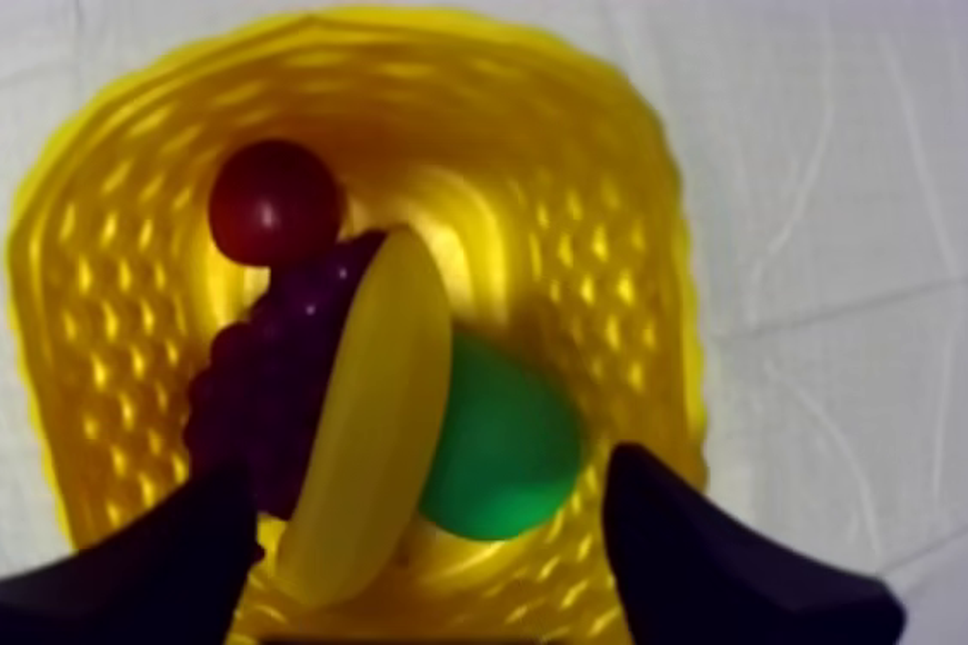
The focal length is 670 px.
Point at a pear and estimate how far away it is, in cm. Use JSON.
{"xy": [508, 438], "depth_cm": 21.5}
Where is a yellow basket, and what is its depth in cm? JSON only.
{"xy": [83, 241], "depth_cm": 16.8}
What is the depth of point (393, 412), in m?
0.194
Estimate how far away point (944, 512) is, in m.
0.312
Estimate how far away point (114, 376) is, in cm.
18.0
